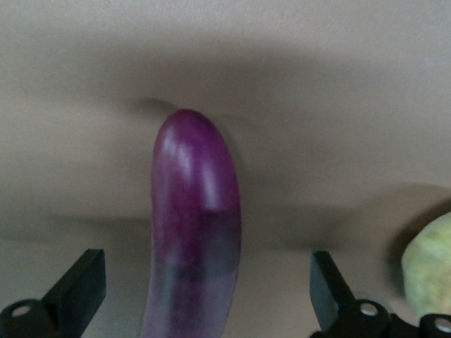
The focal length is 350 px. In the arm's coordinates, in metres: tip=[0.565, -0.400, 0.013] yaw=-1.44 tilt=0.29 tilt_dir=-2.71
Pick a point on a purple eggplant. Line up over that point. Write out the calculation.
Purple eggplant: at (196, 216)
Where the gripper would land: (208, 258)
Error right in the picture ≈ -0.003 m
Error up in the picture ≈ 0.031 m
Picture right, in the arm's axes = (cos(yaw), sin(yaw)) = (cos(-1.44), sin(-1.44)) = (0.130, -0.991)
Picture up, in the arm's axes = (-sin(yaw), cos(yaw)) = (0.991, 0.130)
Move = error right × picture right + error up × picture up = -0.003 × (0.130, -0.991) + 0.031 × (0.991, 0.130) = (0.030, 0.007) m
New position = tip + move = (0.565, -0.400) + (0.030, 0.007) = (0.595, -0.393) m
Distance to move = √(0.030² + 0.007²) = 0.031 m
Lined up before the move (within 0.02 m)? 0.031 ≥ 0.02, so no
